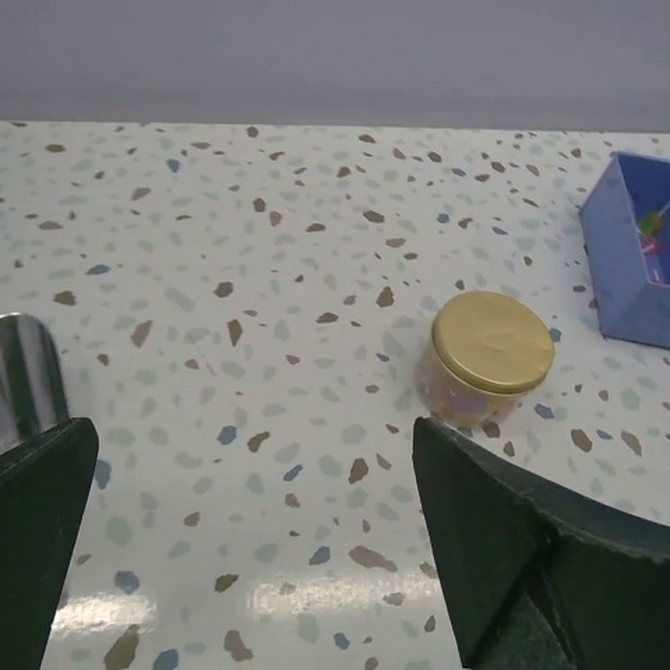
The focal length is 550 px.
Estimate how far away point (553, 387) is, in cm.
43.6
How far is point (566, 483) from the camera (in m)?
0.389
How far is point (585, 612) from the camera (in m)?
0.067
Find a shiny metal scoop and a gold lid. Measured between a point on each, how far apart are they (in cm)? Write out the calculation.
Shiny metal scoop: at (14, 377), depth ≈ 34.0 cm
Gold lid: at (489, 338), depth ≈ 37.4 cm
Offset in the image plane ≈ 31.2 cm
Depth offset = 37.4 − 34.0 = 3.4 cm
Distance = √(offset in the image plane² + depth offset²) = √(31.2² + 3.4²) = 31.4 cm
